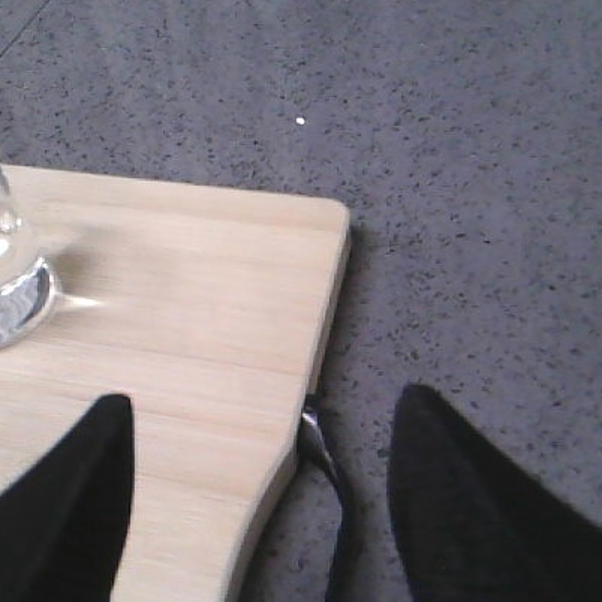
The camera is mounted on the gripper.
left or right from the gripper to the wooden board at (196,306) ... Left.
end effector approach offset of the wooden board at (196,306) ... 116 mm.
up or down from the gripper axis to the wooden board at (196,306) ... Down.
